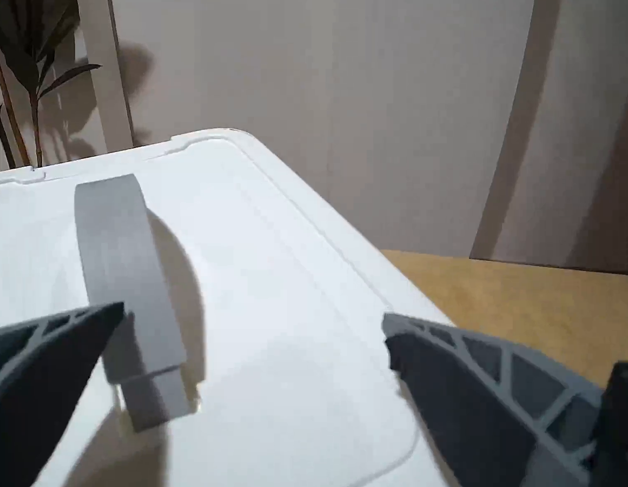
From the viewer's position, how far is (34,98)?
1.098 meters

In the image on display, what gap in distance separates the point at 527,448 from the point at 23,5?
4.659 ft

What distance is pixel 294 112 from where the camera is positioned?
1.370 metres

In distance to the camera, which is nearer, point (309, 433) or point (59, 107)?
point (309, 433)

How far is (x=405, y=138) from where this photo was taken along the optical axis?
123.8 centimetres

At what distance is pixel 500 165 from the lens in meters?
1.446

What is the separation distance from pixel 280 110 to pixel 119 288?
133.3 cm

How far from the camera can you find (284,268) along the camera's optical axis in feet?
0.600

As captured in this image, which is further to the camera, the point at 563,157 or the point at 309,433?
the point at 563,157

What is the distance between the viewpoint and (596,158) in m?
1.390

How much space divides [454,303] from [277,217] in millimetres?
250

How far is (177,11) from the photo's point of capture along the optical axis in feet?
3.929

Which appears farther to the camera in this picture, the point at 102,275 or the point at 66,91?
the point at 66,91

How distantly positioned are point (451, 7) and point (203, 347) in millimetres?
1143

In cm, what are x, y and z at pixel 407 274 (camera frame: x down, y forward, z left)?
(3.2, 42.9, -9.6)

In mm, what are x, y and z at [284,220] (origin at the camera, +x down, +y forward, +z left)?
(-11, 213, 14)

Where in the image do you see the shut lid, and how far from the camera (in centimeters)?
[268,309], 16.5 centimeters

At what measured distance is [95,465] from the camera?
0.112m
